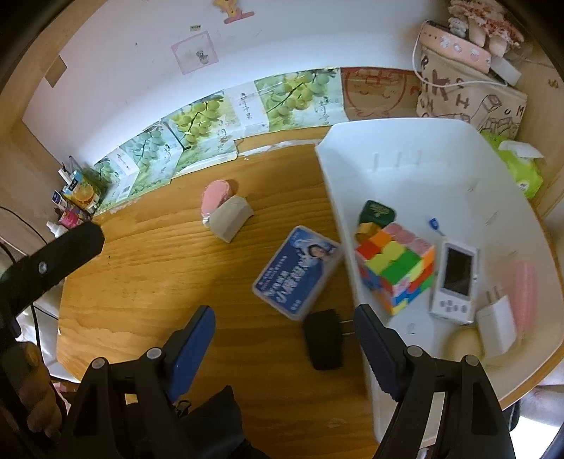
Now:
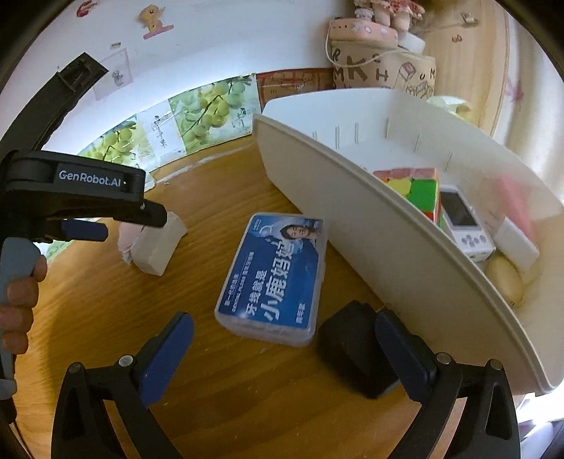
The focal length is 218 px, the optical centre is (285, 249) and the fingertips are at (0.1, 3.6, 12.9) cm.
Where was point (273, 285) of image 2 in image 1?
[288, 283]
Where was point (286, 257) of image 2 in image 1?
[303, 267]
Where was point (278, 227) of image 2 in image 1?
[307, 244]
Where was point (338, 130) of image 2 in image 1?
[400, 155]
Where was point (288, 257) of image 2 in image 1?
[304, 268]
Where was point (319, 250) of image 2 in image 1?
[324, 270]
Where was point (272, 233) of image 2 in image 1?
[302, 247]
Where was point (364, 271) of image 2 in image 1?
[351, 293]
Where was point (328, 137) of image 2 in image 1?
[389, 160]
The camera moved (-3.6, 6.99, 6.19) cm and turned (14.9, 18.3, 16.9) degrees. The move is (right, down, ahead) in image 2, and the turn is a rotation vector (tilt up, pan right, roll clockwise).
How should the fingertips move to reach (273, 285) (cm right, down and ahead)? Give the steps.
In image 1: (288, 283)
Lens distortion: small
Without the rotation = (288, 283) rotated by (-14.9, -18.3, -16.9) degrees = (235, 356)
Shift in y = 356 - 285 = 71 px
Pixels from centre = 356 - 249 = 107 px
Depth = (focal length · move down - pixels from centre · move ahead) / shift = (218 · 6.99 - 107 · 6.19) / 71 = (1523.82 - 662.33) / 71 = 861.49 / 71 = 12.1 cm
Right of the camera = (x - centre x) · depth / focal length = (273 - 285) · 12.1 / 218 = -0.7 cm
Down from the camera = (y - centre y) · depth / focal length = (285 - 249) · 12.1 / 218 = 2.0 cm
From the fingertips = (right, down, depth) - fingertips = (-0.7, 2.0, 12.1) - (0.1, 3.6, 12.9) = (-0.8, -1.6, -0.8) cm
Would the fingertips close on that exact spot? maybe
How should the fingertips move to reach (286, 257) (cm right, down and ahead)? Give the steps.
In image 1: (303, 267)
Lens distortion: small
Without the rotation = (303, 267) rotated by (-14.9, -18.3, -16.9) degrees = (246, 332)
Shift in y = 332 - 257 = 75 px
Pixels from centre = 332 - 249 = 83 px
Depth = (focal length · move down - pixels from centre · move ahead) / shift = (218 · 6.99 - 83 · 6.19) / 75 = (1523.82 - 513.77) / 75 = 1010.05 / 75 = 13.5 cm
Right of the camera = (x - centre x) · depth / focal length = (286 - 285) · 13.5 / 218 = 0.1 cm
Down from the camera = (y - centre y) · depth / focal length = (257 - 249) · 13.5 / 218 = 0.5 cm
From the fingertips = (right, down, depth) - fingertips = (0.1, 0.5, 13.5) - (0.1, 3.6, 12.9) = (0.0, -3.1, 0.6) cm
Would the fingertips close on that exact spot? no
